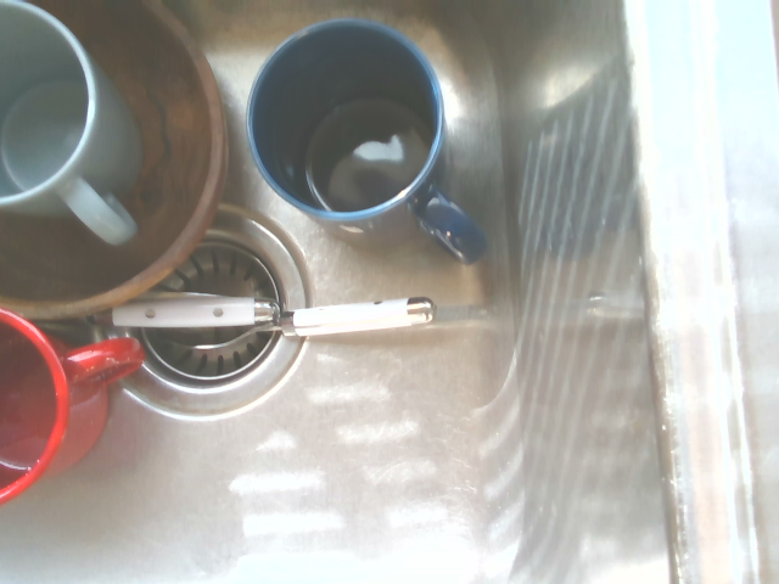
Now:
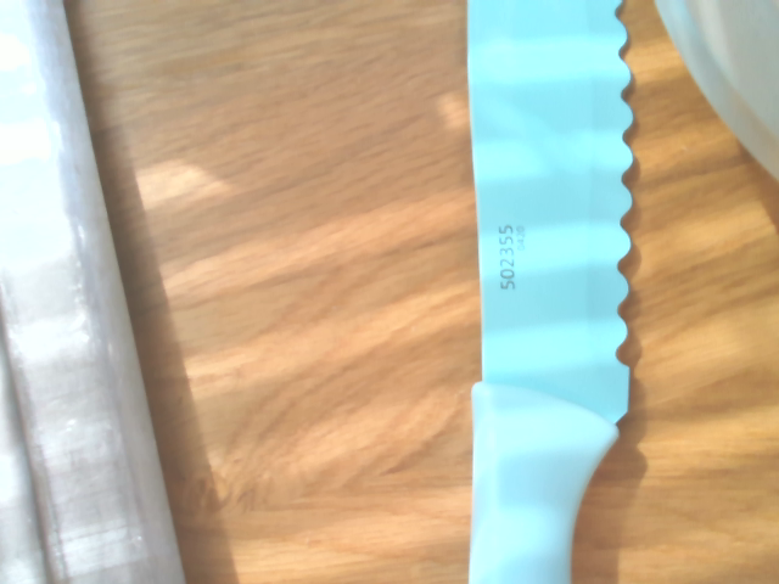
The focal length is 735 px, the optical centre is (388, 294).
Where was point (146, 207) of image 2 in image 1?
out of view
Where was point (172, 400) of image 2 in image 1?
out of view
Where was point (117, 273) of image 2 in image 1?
out of view
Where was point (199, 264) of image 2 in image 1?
out of view
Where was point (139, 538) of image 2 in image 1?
out of view
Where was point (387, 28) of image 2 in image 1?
out of view
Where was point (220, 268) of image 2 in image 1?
out of view
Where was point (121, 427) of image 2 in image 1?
out of view
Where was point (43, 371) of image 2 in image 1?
out of view
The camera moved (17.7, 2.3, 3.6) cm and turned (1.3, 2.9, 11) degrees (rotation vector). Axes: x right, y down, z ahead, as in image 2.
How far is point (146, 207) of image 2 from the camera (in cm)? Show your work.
In image 1: out of view, so can't triangulate
Estimated depth ≈ 16.9 cm
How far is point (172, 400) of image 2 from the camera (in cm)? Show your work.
In image 1: out of view, so can't triangulate
Estimated depth ≈ 16.5 cm
